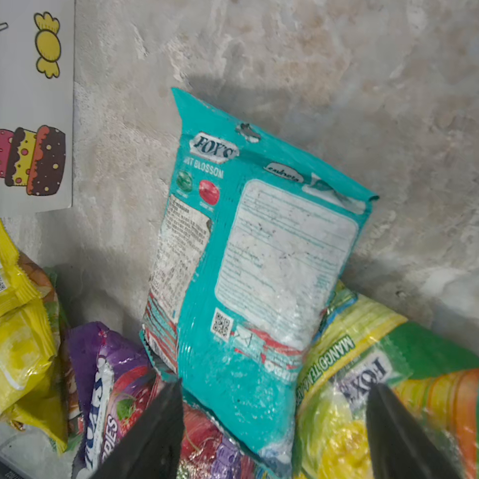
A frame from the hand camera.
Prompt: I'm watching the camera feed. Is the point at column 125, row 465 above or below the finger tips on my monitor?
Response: below

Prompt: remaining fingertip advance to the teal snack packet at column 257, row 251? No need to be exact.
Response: 7 centimetres

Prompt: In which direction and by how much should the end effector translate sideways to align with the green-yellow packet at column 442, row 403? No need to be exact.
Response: 6 centimetres right

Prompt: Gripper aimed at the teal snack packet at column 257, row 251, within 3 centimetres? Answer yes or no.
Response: yes

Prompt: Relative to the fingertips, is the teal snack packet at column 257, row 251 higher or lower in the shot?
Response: higher

